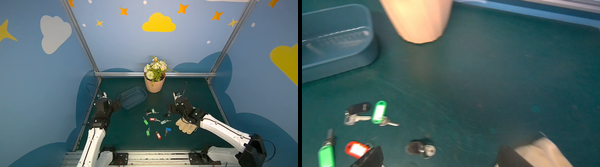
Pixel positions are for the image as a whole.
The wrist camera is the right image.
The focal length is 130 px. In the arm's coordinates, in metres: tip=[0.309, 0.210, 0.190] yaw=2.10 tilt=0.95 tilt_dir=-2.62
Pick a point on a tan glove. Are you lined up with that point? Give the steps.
Tan glove: pixel (539, 162)
Going straight down, the gripper lands at: (438, 158)
Offset right in the image ≈ 0.196 m
Offset up in the image ≈ -0.006 m
Image right, in the arm's axes = (cos(yaw), sin(yaw)) = (cos(2.10), sin(2.10)) = (-0.505, 0.863)
Image up, in the arm's axes = (-sin(yaw), cos(yaw)) = (-0.863, -0.505)
Move = offset right × image right + offset up × image up = 0.196 × (-0.505, 0.863) + (-0.006) × (-0.863, -0.505) = (-0.094, 0.172) m
New position = tip + move = (0.309, 0.210) + (-0.094, 0.172) = (0.215, 0.382) m
Length of the move = √((-0.094)² + 0.172²) = 0.196 m
Lined up (within 0.02 m)? 0.196 ≥ 0.02, so no
